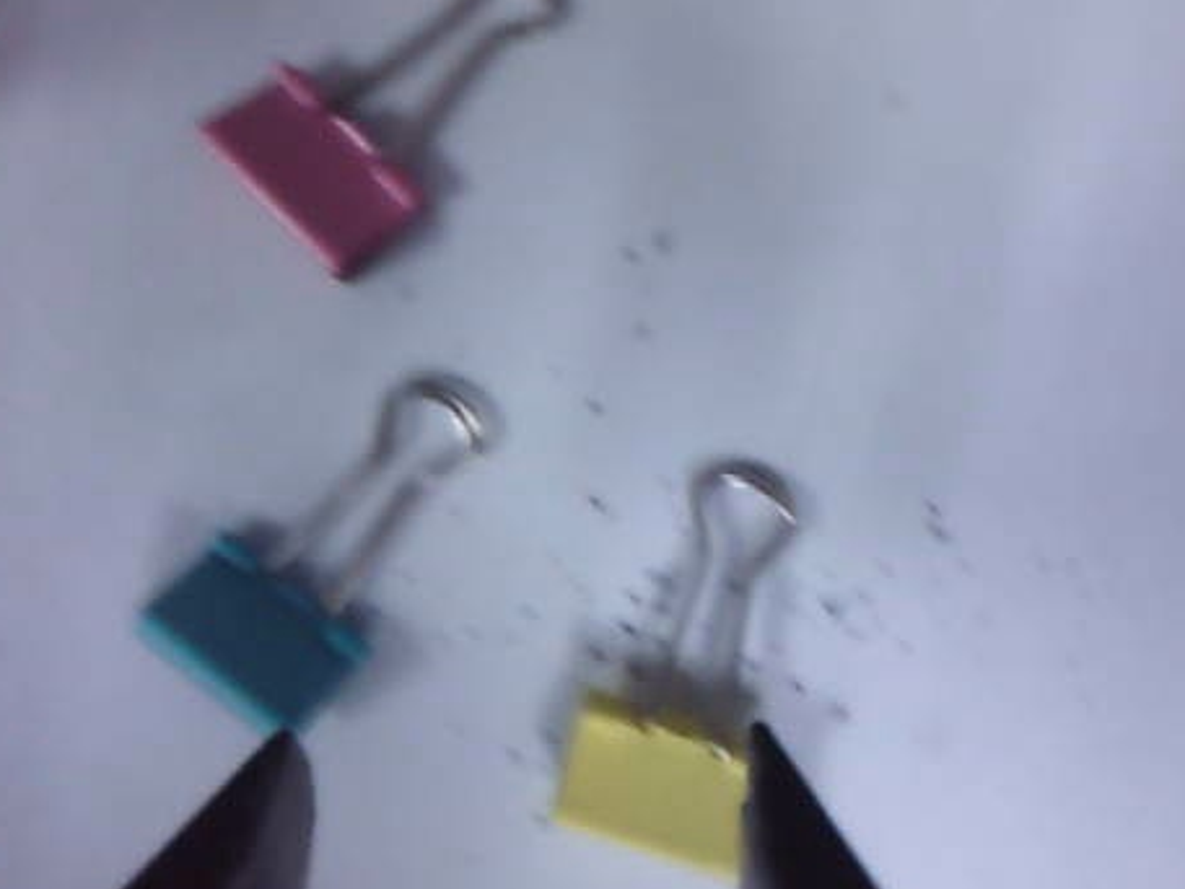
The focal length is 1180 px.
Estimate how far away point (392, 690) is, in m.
0.159
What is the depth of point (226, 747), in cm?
16.0
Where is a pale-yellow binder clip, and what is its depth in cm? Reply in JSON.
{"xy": [657, 765], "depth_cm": 14.9}
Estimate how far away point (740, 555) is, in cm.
15.8
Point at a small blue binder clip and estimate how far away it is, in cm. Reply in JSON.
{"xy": [263, 636], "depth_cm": 15.1}
